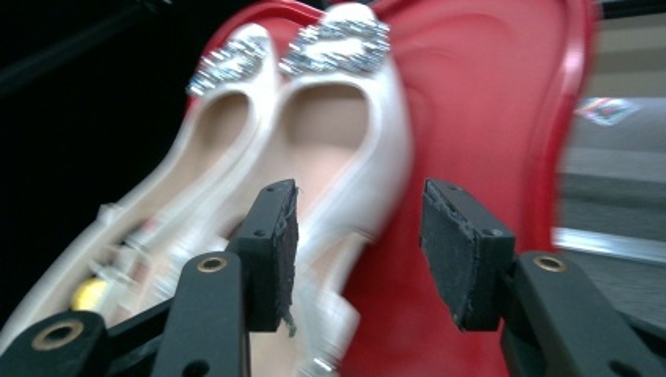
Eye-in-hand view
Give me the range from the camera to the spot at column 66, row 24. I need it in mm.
About 527 mm from the camera.
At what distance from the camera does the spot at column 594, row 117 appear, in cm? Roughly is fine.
Its depth is about 71 cm.
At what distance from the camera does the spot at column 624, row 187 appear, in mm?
The spot at column 624, row 187 sits about 574 mm away.
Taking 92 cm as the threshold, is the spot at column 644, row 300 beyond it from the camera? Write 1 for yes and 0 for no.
0
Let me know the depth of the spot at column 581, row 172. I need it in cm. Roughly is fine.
That's 62 cm.
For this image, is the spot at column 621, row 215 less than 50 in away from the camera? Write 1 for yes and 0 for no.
1
